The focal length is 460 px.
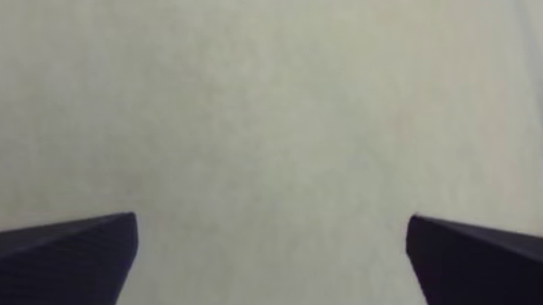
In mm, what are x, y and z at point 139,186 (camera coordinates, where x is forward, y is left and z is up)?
(205, 60, -16)

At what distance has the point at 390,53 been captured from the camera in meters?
0.337

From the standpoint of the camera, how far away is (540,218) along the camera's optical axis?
51.5cm

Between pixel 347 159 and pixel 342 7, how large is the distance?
0.106m

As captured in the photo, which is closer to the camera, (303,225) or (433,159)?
(303,225)

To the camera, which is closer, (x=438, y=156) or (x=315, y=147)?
(x=315, y=147)

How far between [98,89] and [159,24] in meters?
0.047

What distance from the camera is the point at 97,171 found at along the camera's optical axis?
0.193m

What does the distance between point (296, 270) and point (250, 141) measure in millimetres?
78

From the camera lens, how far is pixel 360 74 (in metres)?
0.312

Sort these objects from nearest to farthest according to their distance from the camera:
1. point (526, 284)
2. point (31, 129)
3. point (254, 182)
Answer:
point (526, 284)
point (31, 129)
point (254, 182)

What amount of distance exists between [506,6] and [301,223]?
1.477 ft

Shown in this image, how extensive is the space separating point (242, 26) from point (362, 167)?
0.397 feet

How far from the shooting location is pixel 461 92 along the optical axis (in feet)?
1.331

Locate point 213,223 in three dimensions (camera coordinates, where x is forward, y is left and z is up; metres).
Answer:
(0.227, 0.029, -0.036)

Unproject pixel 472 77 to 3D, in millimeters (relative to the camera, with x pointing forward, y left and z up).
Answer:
(426, -200, 72)

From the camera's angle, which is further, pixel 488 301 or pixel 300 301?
pixel 300 301

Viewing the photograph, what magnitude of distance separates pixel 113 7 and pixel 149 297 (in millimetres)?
137

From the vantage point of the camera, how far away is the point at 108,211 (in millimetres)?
195

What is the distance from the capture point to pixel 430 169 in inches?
13.98

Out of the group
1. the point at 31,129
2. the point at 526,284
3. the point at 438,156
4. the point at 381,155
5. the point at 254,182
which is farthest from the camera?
the point at 438,156

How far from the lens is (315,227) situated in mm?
270

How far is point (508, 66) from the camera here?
49.5 centimetres
